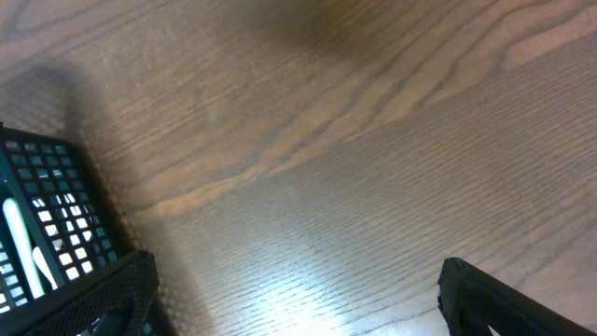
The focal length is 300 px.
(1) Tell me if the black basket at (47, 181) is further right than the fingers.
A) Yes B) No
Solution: B)
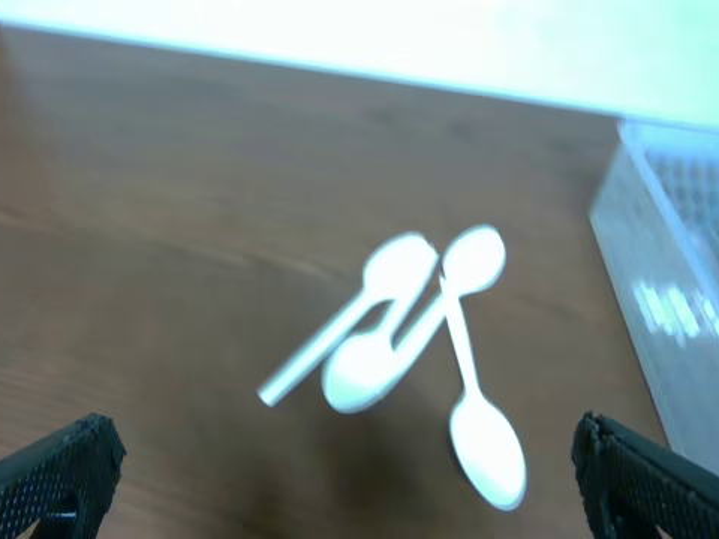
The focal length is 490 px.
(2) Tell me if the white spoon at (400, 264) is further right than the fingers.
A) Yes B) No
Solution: A)
